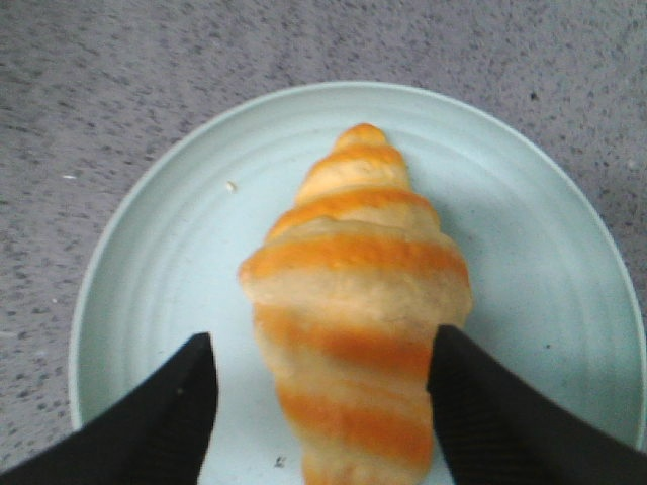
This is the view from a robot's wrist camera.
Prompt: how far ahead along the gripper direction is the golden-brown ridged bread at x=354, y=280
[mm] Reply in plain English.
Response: To be level with the golden-brown ridged bread at x=354, y=280, the gripper must still advance 42 millimeters.

